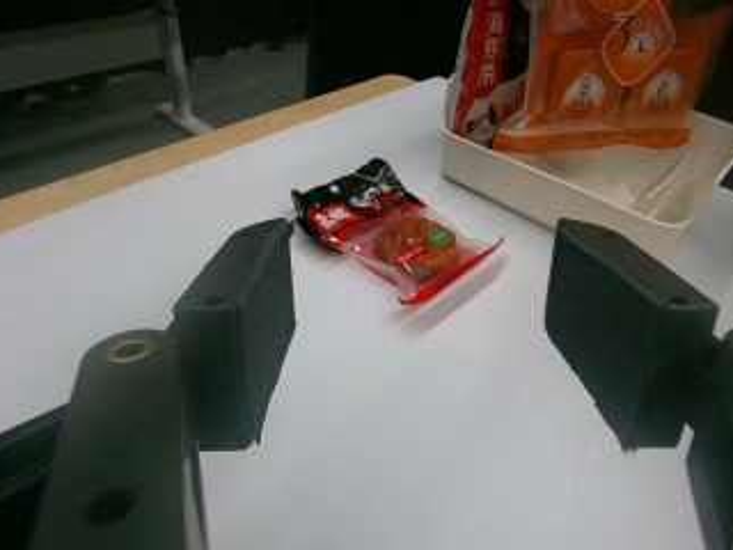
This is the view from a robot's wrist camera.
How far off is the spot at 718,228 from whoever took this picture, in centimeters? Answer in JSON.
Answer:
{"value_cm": 45.8}
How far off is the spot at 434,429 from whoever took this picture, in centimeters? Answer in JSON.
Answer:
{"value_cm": 27.6}
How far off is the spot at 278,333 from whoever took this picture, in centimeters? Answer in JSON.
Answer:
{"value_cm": 9.8}
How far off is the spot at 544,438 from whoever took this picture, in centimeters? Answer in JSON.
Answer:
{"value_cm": 27.6}
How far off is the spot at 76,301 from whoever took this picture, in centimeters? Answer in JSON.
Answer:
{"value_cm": 32.8}
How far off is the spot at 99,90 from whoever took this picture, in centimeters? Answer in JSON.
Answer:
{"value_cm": 207.4}
